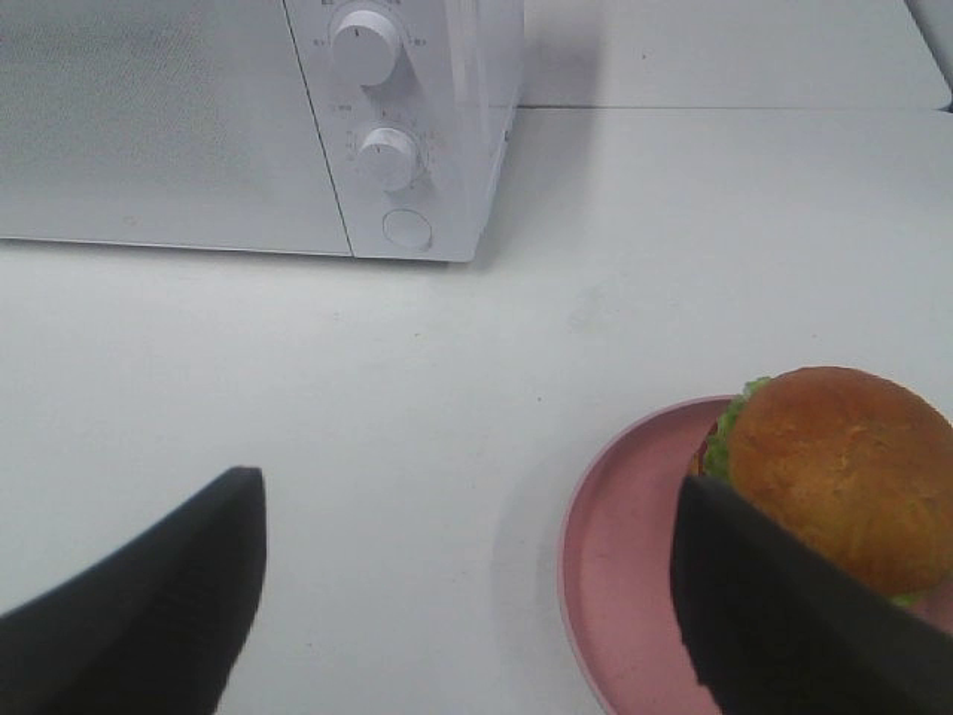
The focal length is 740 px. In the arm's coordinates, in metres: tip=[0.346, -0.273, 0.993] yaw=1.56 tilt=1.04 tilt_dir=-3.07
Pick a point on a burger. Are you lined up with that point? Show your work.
Burger: at (842, 469)
Spot straight below the gripper: below the picture
Error right in the picture ~ 0.131 m
Error up in the picture ~ 0.092 m
Picture right, in the arm's axes = (cos(yaw), sin(yaw)) = (cos(1.56), sin(1.56)) = (0.011, 1.000)
Picture up, in the arm's axes = (-sin(yaw), cos(yaw)) = (-1.000, 0.011)
Move = error right * picture right + error up * picture up = 0.131 * (0.011, 1.000) + 0.092 * (-1.000, 0.011) = (-0.091, 0.132) m
Goal = tip + move = (0.346, -0.273) + (-0.091, 0.132) = (0.255, -0.141) m
Distance to move = sqrt((-0.091)**2 + 0.132**2) = 0.160 m
Lined up (within 0.02 m)? 0.160 >= 0.02, so no
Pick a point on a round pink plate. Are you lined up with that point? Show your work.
Round pink plate: at (626, 553)
Spot straight below the gripper: below the picture
Error right in the picture ~ 0.051 m
Error up in the picture ~ 0.099 m
Picture right, in the arm's axes = (cos(yaw), sin(yaw)) = (cos(1.56), sin(1.56)) = (0.011, 1.000)
Picture up, in the arm's axes = (-sin(yaw), cos(yaw)) = (-1.000, 0.011)
Move = error right * picture right + error up * picture up = 0.051 * (0.011, 1.000) + 0.099 * (-1.000, 0.011) = (-0.098, 0.052) m
Goal = tip + move = (0.346, -0.273) + (-0.098, 0.052) = (0.248, -0.221) m
Distance to move = sqrt((-0.098)**2 + 0.052**2) = 0.111 m
Lined up (within 0.02 m)? 0.111 >= 0.02, so no
